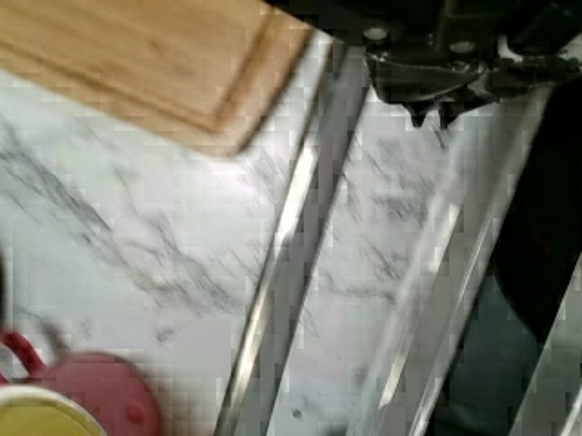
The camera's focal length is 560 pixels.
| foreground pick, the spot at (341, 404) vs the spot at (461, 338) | The spot at (461, 338). |
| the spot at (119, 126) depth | 39 centimeters. |
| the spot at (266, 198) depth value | 38 centimeters. |
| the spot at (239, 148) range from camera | 37 centimeters. |
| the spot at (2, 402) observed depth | 32 centimeters. |
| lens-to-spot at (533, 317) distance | 29 centimeters. |
